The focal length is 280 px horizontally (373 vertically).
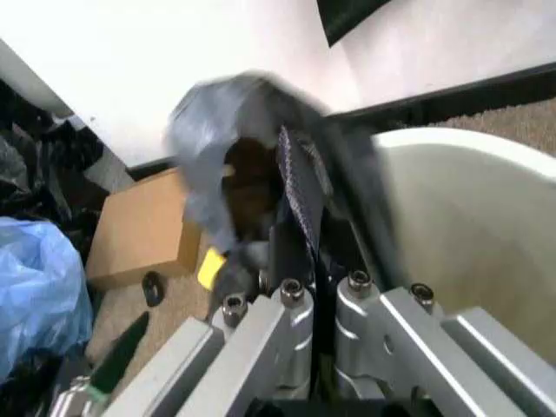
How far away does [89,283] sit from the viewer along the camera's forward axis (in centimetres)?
67.5

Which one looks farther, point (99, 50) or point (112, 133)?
point (112, 133)

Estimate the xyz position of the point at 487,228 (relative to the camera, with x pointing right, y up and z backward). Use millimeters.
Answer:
(154, -11, -204)

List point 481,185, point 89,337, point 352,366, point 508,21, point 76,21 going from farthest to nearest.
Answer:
point 89,337, point 76,21, point 508,21, point 481,185, point 352,366

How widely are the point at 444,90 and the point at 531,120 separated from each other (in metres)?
0.132

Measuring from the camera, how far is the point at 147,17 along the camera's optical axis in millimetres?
461

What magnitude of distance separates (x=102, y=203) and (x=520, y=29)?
937mm

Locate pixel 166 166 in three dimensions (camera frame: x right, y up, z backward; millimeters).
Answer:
(-280, 84, -726)

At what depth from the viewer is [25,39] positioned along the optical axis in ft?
1.748

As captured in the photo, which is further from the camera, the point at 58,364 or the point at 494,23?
the point at 58,364

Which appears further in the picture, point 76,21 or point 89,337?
point 89,337

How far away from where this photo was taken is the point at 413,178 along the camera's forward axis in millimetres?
217

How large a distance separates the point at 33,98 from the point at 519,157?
120.2 cm

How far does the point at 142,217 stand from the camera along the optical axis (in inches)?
25.52

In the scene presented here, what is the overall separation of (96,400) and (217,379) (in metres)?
0.247

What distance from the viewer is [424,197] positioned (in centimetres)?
22.2

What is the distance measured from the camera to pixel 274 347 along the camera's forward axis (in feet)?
0.246

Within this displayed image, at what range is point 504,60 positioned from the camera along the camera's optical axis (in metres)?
0.407

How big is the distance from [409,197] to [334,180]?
0.126 metres

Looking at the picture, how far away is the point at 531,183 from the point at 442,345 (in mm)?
161

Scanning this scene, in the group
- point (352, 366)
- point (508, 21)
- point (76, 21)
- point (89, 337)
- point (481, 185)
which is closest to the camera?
point (352, 366)

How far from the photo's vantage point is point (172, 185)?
0.641 metres

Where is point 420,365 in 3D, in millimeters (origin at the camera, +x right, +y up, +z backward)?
(34, -28, -66)
